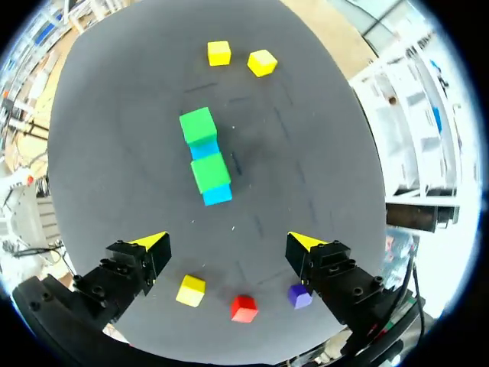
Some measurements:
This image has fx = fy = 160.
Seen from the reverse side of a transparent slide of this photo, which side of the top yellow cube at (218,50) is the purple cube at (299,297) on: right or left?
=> left
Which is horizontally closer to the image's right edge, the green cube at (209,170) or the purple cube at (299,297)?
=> the purple cube
